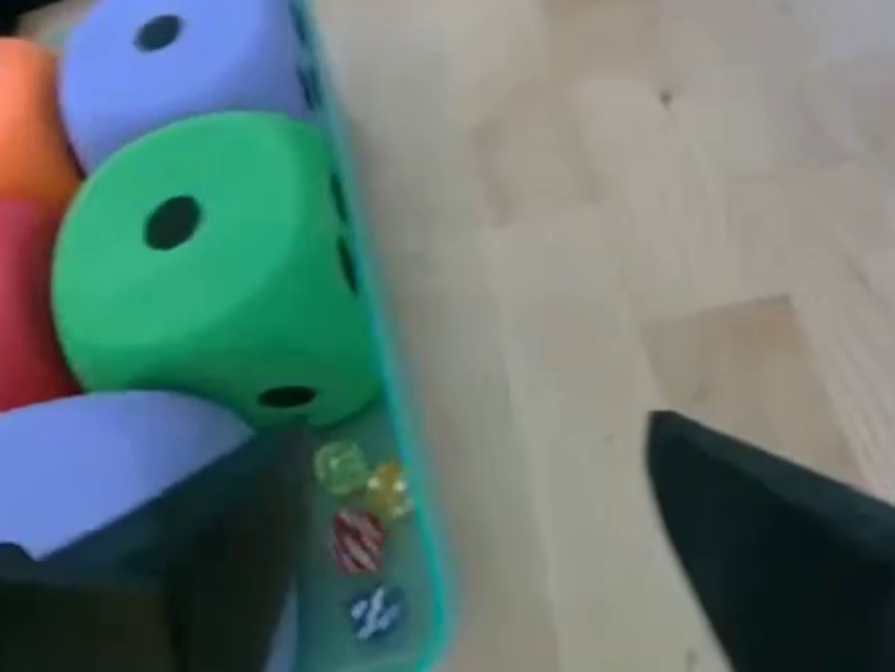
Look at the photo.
Estimate the green die located at [206, 299]'s real width, not how big it looks in the image. 73 mm
Taking depth into account, what's the distance between the green die located at [206, 299] and the purple die located at [184, 46]? 85 mm
